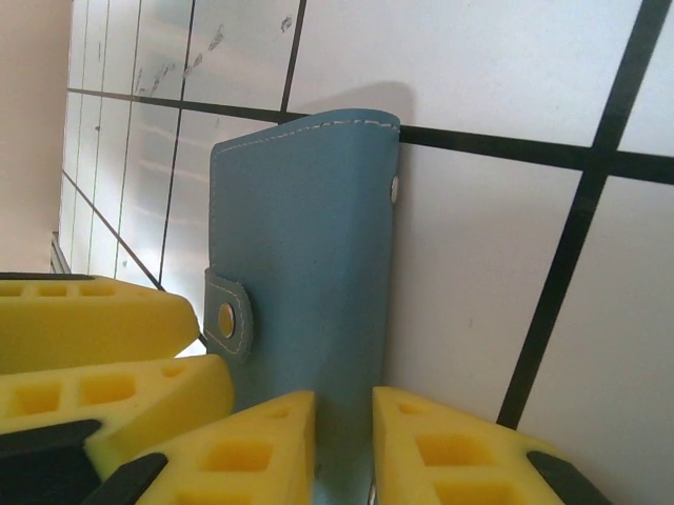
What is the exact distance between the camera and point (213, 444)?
2.70 inches

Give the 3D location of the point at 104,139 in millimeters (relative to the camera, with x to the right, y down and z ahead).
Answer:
(-195, -99, 346)

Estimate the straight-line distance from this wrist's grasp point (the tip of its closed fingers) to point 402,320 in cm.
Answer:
2.4

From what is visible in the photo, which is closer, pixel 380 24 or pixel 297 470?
pixel 297 470

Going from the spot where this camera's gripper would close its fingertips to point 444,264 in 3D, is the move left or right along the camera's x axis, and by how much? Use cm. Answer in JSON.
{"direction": "right", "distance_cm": 2.1}

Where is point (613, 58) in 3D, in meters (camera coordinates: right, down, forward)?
(0.044, -0.032, 0.066)

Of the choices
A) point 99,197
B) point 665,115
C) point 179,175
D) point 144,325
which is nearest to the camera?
point 665,115

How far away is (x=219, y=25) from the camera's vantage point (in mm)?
178

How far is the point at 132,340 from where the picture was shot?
0.422 ft

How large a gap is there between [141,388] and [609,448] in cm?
8.5

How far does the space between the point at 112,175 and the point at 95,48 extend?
0.472ft

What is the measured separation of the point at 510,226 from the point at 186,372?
7.5 cm

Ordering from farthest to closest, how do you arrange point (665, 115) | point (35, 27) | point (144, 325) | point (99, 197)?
1. point (35, 27)
2. point (99, 197)
3. point (144, 325)
4. point (665, 115)

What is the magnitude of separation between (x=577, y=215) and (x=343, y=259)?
4.4 centimetres

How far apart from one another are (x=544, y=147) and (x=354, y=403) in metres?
0.064

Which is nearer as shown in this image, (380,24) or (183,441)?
(183,441)

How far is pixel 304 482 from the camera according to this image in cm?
7.3

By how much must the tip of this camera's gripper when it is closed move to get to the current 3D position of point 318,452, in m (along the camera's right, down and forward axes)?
(-0.006, 0.011, 0.002)

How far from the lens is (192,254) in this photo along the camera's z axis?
199 mm

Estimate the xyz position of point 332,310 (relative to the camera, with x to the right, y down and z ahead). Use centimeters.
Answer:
(-0.1, 1.2, 9.0)

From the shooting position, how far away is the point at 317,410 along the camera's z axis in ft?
0.310

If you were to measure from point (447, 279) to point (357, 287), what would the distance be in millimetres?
19

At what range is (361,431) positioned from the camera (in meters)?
0.093

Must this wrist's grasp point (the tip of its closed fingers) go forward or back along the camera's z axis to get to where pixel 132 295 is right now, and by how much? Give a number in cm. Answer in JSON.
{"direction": "forward", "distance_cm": 3.7}

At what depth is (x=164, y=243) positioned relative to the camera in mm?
229

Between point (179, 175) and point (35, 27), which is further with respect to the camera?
point (35, 27)

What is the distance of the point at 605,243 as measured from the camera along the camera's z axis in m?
0.067
